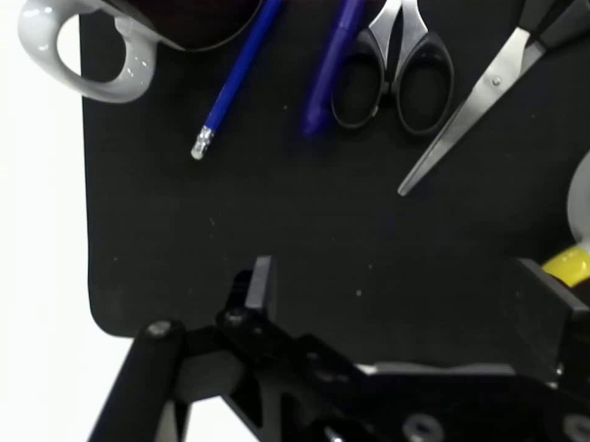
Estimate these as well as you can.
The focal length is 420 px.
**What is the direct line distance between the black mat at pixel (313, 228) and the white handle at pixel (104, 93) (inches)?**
~4.9 in

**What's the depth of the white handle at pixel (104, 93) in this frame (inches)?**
~8.1 in

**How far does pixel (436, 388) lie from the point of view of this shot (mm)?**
~81 mm

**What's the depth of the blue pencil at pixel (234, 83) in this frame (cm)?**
~22.5 cm

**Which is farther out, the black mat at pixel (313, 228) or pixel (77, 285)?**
pixel (77, 285)

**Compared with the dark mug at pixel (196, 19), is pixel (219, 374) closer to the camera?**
yep

